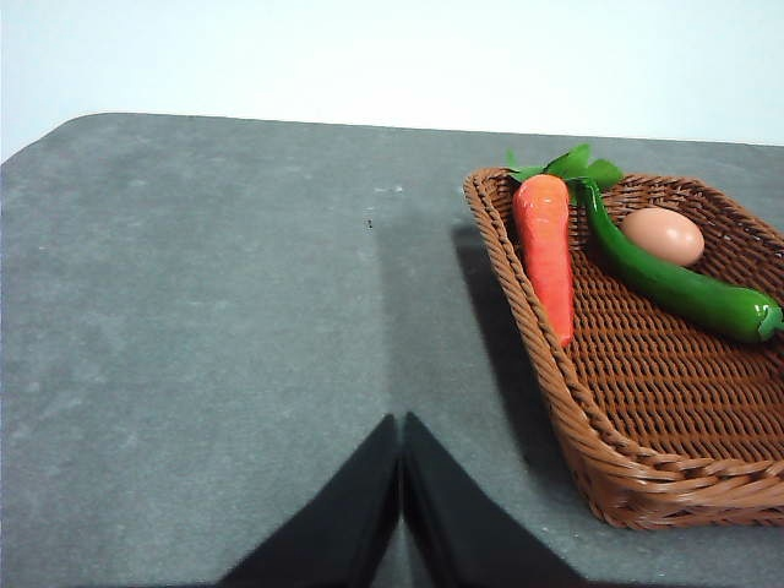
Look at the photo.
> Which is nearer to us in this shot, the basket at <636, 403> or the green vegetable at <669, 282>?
the basket
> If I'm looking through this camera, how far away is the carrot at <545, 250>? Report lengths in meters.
about 0.352 m
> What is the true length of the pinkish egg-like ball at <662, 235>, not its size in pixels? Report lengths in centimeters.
about 5.9 cm
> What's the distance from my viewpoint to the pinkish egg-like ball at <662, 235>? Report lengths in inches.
about 15.6 in
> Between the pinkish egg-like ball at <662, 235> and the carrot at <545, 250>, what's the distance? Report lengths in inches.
about 4.1 in
